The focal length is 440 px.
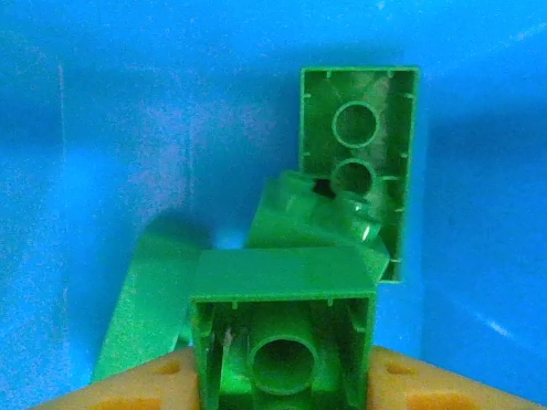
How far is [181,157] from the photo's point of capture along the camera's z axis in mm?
146

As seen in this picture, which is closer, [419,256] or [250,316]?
[250,316]

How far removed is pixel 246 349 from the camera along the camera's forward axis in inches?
3.34

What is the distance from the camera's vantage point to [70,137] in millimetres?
142

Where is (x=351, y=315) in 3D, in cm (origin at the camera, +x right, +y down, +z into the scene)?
(1.4, 2.0, 8.0)

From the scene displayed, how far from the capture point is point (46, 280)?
13.4 cm

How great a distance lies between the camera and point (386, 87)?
12.4cm

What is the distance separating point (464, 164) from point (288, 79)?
0.063 m

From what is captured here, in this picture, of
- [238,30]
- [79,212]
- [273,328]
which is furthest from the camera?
[79,212]

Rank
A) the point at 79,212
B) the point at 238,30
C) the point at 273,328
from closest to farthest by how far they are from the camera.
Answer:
the point at 273,328 → the point at 238,30 → the point at 79,212

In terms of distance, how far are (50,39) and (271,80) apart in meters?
0.066

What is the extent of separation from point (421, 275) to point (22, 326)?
13.2 centimetres

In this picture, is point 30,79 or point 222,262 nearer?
point 222,262

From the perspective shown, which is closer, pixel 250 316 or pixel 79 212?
pixel 250 316

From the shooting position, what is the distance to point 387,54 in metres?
0.130

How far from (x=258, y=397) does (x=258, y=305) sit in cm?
1.7

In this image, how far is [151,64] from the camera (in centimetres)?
13.7

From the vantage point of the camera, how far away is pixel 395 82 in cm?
12.3

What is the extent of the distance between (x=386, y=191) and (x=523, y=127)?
0.039m

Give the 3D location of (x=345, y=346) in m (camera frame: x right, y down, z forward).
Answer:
(0.014, 0.028, 0.084)

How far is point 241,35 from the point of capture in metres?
0.115

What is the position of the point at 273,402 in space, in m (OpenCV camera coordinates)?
(0.000, 0.038, 0.082)
